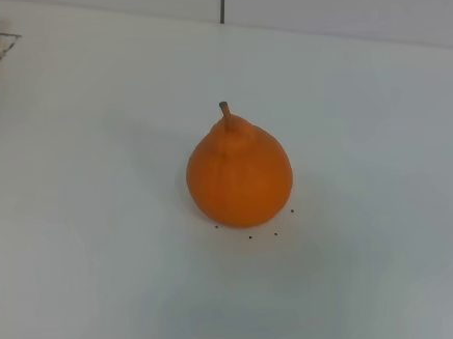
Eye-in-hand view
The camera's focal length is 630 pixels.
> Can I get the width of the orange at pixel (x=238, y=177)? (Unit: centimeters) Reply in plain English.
Side to side, the width of the orange at pixel (x=238, y=177) is about 8.0cm.
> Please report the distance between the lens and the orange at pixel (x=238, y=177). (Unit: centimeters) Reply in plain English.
The orange at pixel (x=238, y=177) has a depth from the camera of 45.6cm.
